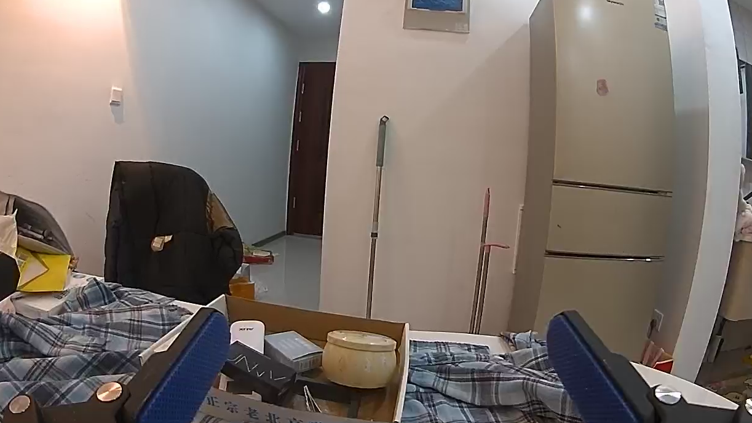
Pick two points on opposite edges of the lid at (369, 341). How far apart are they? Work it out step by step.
Real span ≈ 6.7 cm
Edges: (326, 335), (396, 345)
Span in the image = √((396 - 326)² + (345 - 335)²) = 71 px
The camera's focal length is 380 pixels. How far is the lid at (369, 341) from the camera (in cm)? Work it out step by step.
Depth = focal length · real span / span in the image = 380 · 6.7 / 71 = 35.9 cm
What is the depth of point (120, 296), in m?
0.457
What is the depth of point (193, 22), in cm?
229.8
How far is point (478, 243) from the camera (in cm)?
172.6
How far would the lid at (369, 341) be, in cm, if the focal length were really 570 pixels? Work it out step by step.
Depth = focal length · real span / span in the image = 570 · 6.7 / 71 = 53.8 cm
